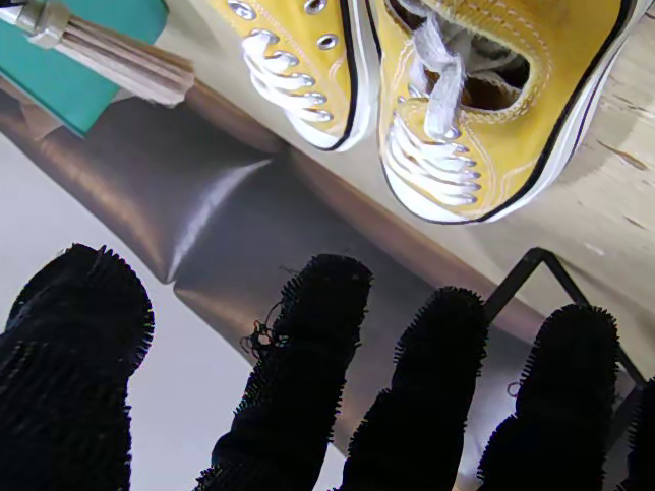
> What is the distance between the camera and the spot at pixel (214, 370)? Report lengths in m.
0.592 m
> From where this photo was taken, how far away is the spot at pixel (204, 78)? Report lengths in m.
0.698 m
> In terms of distance to the camera, which is greater: the spot at pixel (484, 238) or the spot at pixel (299, 222)?
the spot at pixel (299, 222)
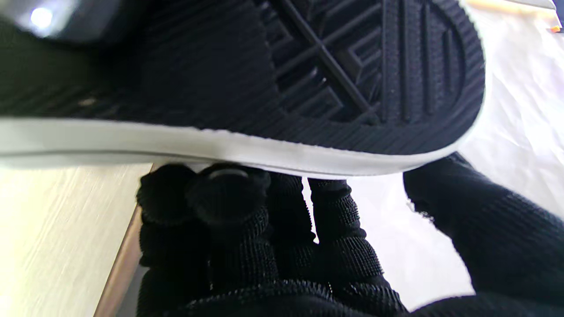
> What is the distance between the camera and the spot at pixel (44, 291)? Report lengths in m.
0.277 m
> From where this photo was taken, how far away is the spot at pixel (28, 247)? Report lengths in m.
0.247 m
> In terms of distance to the camera, which is greater: the spot at pixel (478, 13) or the spot at pixel (181, 215)?
the spot at pixel (478, 13)
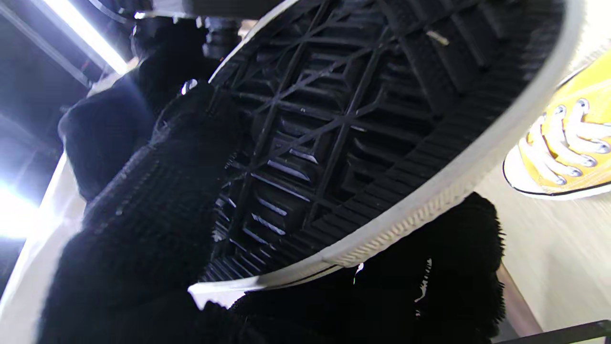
> What is the distance between the camera and the spot at pixel (129, 96)? Report lengths in m.
0.134 m
> From where this photo was taken, how far away is the spot at pixel (539, 284)? Report lengths in m.
0.327 m
> In terms of distance to the camera, which is greater: the spot at pixel (552, 170) or the spot at pixel (573, 141)?
the spot at pixel (552, 170)
